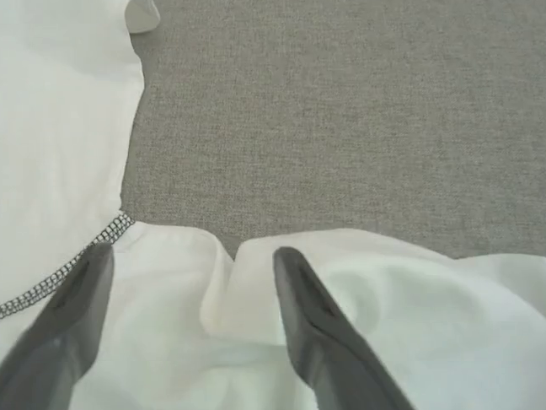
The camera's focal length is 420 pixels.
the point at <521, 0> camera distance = 27.0 centimeters
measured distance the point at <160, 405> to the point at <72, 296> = 7.6 centimeters
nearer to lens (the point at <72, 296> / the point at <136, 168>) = The point at <72, 296>
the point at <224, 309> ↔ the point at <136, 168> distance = 8.5 centimeters
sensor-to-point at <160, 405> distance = 13.6 centimeters
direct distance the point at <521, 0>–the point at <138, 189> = 24.3 centimeters
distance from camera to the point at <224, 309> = 15.4 centimeters
